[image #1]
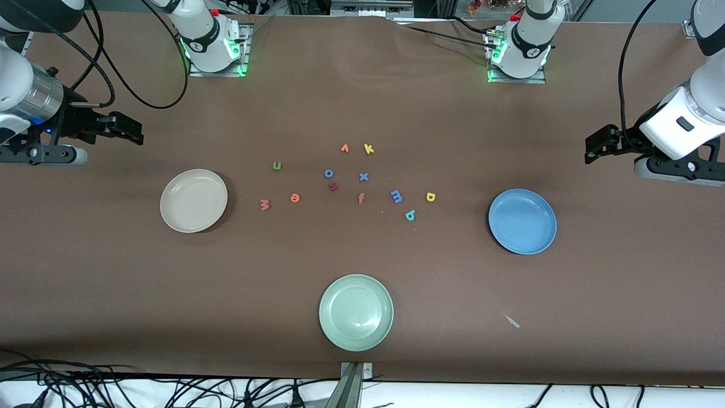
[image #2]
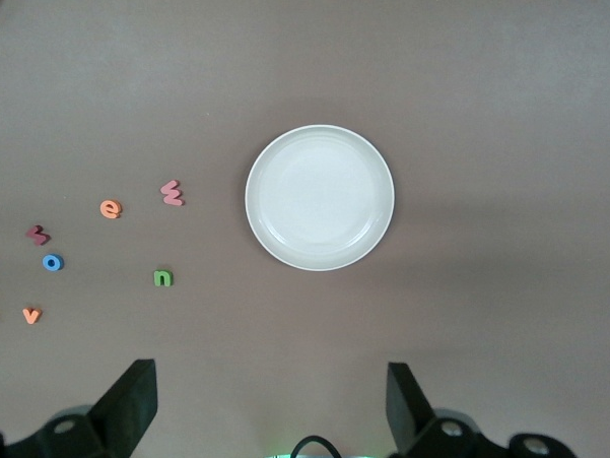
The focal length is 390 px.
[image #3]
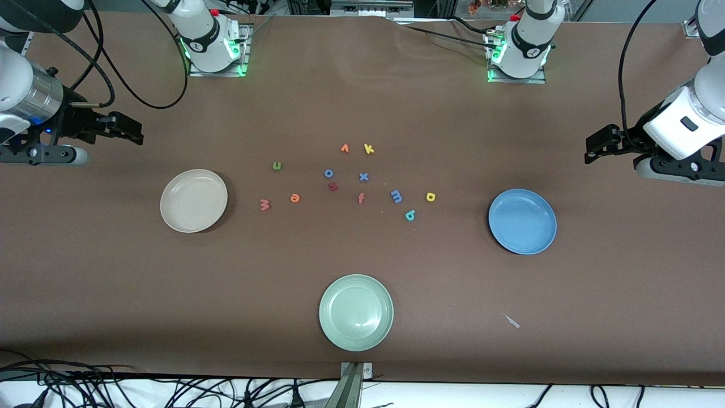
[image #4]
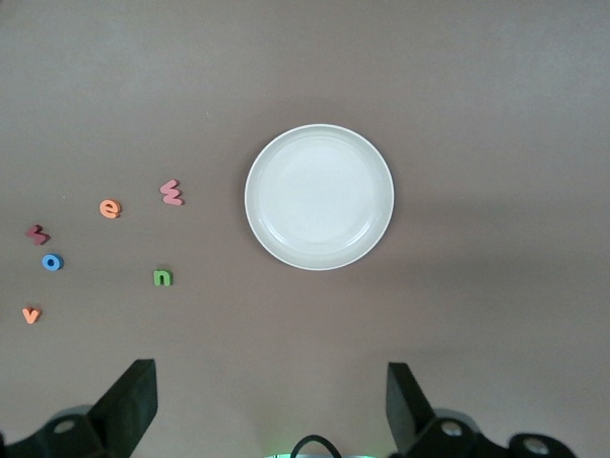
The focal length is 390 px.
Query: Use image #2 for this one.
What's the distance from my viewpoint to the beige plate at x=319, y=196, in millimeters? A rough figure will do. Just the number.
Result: 542
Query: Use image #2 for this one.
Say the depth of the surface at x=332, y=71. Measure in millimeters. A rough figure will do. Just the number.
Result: 502
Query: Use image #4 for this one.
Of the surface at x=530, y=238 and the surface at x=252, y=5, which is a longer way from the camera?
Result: surface at x=530, y=238
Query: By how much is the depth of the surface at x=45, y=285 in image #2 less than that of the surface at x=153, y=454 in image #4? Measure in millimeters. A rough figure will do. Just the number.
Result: 90
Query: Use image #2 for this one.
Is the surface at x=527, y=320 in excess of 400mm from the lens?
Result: yes
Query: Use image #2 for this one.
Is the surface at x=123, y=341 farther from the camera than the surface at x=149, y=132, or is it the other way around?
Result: surface at x=123, y=341
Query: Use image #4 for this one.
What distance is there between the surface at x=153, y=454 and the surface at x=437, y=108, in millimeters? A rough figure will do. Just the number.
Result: 721
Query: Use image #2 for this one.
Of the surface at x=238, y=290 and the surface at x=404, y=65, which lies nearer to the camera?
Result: surface at x=404, y=65
